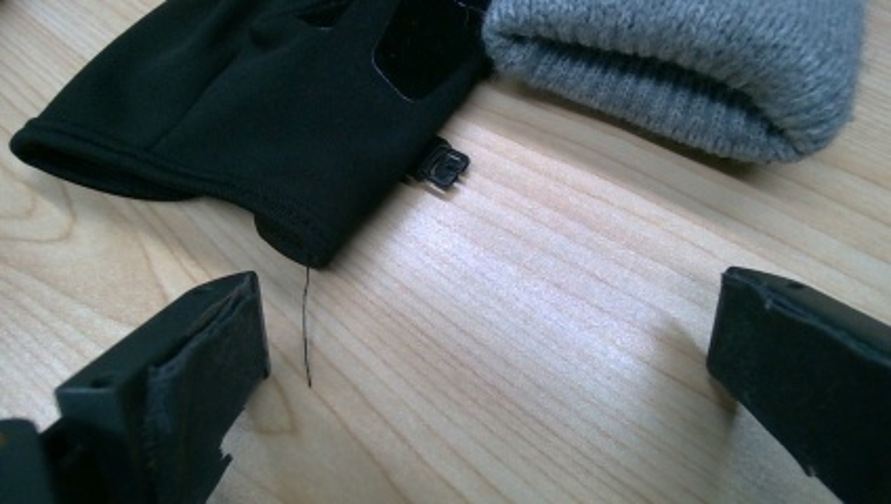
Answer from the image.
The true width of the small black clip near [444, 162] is 1.0 cm.
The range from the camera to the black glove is 10.8 cm.
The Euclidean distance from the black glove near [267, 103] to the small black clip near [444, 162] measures 4.5 cm.
